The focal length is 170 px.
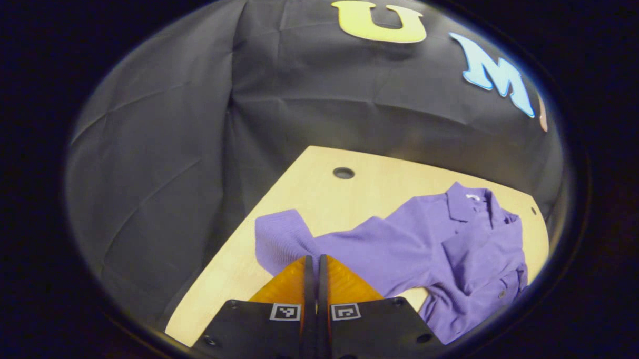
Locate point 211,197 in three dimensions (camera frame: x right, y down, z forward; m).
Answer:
(-0.505, 0.091, 0.669)

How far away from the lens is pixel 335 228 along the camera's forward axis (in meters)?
0.285

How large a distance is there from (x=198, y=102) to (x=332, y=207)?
0.675 metres

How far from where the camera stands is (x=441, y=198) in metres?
0.330

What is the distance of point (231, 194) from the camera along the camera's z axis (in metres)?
0.818

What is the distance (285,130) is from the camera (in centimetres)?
64.0

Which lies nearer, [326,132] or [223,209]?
[326,132]

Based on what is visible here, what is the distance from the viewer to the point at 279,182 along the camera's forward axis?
0.411 metres

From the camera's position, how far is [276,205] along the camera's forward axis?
338 millimetres

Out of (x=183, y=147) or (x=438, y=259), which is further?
(x=183, y=147)

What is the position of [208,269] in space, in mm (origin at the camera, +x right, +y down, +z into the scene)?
(-181, 165, 193)

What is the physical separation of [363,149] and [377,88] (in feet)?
0.817

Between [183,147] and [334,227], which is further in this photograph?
[183,147]

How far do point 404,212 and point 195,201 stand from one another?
75.2 centimetres

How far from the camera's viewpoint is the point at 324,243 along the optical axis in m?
0.246

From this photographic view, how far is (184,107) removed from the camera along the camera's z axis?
0.422 meters

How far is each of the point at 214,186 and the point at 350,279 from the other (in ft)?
2.549
